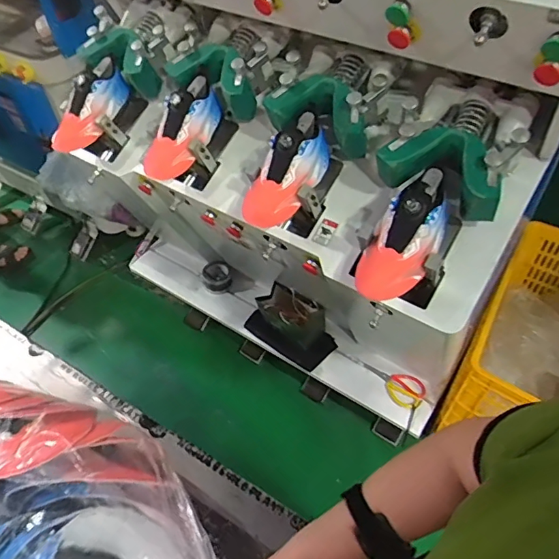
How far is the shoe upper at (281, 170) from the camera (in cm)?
100.8
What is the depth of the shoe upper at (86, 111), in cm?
119.5
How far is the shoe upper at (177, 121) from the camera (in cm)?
110.6
